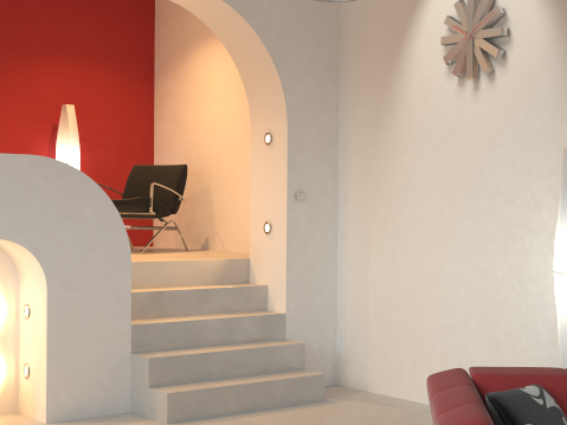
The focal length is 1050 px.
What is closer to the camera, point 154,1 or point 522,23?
point 522,23

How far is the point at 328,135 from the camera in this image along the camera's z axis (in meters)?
8.30

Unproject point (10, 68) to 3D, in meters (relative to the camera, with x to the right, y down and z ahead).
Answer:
(-2.50, -1.33, 9.94)

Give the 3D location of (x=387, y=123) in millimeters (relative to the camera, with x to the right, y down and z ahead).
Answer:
(786, -669, 7878)

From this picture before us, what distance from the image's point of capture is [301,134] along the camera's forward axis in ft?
26.7

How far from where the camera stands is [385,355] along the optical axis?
789 cm

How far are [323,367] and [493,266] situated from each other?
191 cm

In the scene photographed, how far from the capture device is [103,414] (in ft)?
23.7

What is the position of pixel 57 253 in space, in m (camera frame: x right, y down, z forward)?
(-1.46, 0.27, 7.02)

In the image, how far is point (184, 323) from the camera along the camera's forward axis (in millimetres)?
7568

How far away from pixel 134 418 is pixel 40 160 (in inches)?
71.1

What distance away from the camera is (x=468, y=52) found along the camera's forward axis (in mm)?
7091

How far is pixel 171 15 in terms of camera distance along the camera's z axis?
34.6 feet

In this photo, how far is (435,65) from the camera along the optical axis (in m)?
7.46

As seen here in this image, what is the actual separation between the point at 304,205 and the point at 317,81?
0.98 metres

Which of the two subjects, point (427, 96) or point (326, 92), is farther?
point (326, 92)

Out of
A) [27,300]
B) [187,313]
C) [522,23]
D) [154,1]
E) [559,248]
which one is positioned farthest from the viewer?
[154,1]

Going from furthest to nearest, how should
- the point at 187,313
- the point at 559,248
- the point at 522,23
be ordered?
the point at 187,313 > the point at 522,23 > the point at 559,248

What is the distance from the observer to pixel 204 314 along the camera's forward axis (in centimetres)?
795

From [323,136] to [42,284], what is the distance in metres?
2.50

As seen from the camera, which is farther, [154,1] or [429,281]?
[154,1]

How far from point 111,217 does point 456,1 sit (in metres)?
2.80

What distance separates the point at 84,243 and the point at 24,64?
3.47 m
